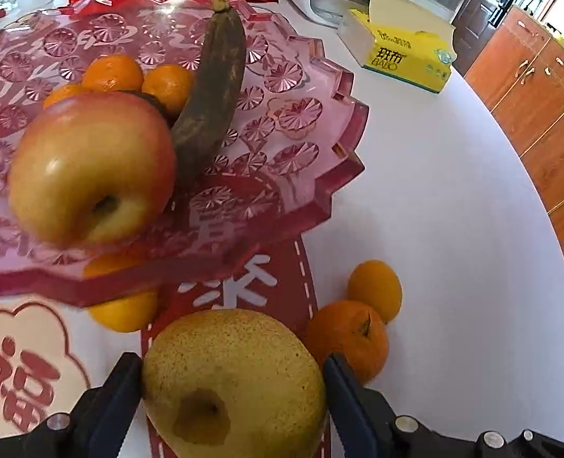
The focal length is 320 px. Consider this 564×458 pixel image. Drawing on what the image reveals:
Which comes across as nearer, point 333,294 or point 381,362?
point 381,362

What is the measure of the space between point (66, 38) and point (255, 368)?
279 millimetres

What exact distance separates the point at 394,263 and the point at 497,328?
4.84 inches

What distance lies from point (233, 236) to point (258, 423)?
6.4 cm

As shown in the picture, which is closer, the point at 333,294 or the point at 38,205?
the point at 38,205

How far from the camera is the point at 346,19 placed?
1.237ft

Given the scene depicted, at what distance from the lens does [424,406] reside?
0.558 feet

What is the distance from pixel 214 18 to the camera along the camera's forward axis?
17.5 centimetres

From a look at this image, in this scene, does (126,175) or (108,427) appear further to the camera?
(126,175)

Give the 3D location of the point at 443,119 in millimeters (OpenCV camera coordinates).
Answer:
(211, -146, 366)

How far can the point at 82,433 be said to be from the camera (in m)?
0.057

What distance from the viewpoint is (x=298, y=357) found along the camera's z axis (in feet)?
0.334

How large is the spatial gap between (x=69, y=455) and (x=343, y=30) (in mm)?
496

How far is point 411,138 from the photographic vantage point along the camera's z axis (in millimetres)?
309

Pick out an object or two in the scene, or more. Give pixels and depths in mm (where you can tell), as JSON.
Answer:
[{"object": "pink glass fruit tray", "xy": [299, 78]}, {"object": "dark overripe banana", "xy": [215, 89], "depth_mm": 190}, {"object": "yellow pear", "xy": [233, 401], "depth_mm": 86}, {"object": "apple", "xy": [92, 168], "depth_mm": 86}]

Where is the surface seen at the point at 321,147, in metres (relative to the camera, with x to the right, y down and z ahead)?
(0.022, -0.043, 0.166)

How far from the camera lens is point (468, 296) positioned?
22.8 cm

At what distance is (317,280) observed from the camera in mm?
190
